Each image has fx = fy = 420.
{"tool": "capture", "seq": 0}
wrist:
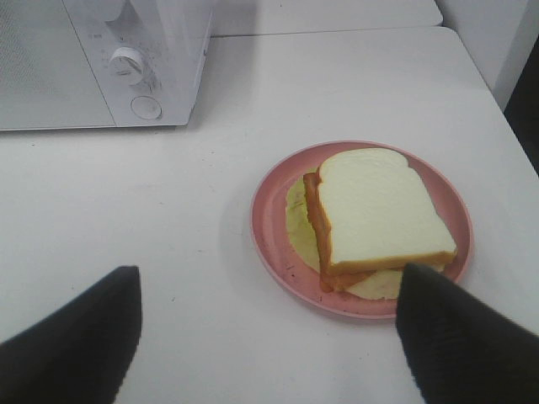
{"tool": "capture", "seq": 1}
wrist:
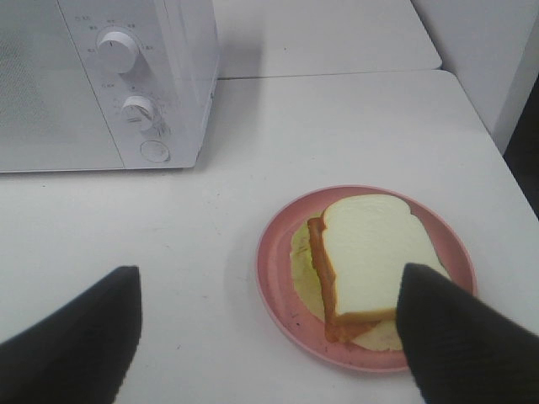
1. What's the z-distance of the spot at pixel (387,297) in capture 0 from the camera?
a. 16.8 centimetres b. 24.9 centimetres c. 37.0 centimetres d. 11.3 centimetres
c
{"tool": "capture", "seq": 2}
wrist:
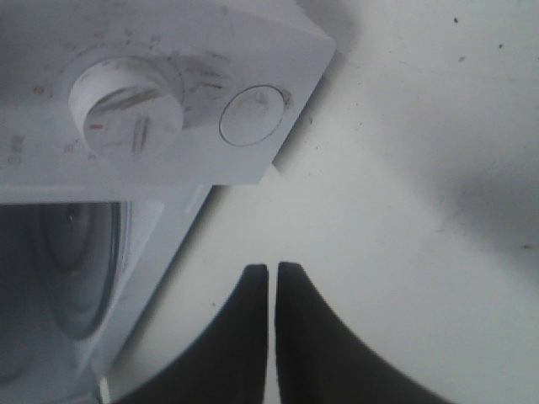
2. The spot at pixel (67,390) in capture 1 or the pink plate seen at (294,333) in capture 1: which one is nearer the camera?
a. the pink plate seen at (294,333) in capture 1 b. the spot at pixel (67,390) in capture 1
b
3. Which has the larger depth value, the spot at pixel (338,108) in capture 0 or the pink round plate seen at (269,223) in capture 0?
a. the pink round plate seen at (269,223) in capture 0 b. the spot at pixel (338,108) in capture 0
b
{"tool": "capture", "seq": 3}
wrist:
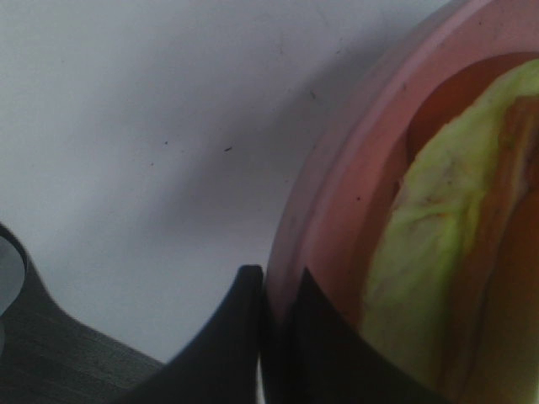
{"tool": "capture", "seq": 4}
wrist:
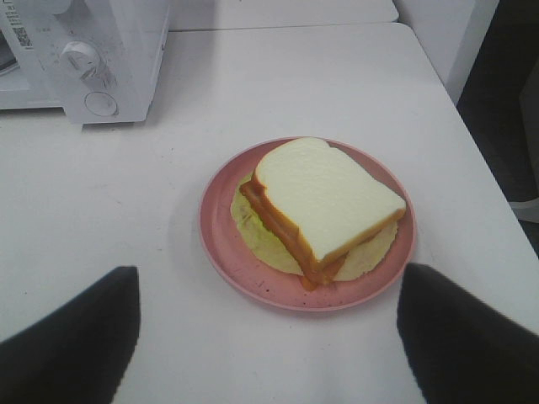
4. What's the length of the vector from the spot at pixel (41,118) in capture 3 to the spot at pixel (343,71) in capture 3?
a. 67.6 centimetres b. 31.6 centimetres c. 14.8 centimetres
c
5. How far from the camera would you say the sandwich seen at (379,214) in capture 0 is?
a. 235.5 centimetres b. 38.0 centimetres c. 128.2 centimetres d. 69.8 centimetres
b
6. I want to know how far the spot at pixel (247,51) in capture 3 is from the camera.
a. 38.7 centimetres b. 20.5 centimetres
b
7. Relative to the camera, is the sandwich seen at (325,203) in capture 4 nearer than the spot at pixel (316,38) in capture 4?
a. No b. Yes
b
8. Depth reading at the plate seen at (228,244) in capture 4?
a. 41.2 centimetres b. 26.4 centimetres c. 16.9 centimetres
a
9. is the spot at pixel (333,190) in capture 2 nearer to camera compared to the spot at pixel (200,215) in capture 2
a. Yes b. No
a
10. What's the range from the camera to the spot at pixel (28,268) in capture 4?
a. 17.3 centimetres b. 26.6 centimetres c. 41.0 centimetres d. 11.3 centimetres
c
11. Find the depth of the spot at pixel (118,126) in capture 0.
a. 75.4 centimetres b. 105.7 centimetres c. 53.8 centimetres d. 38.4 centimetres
c
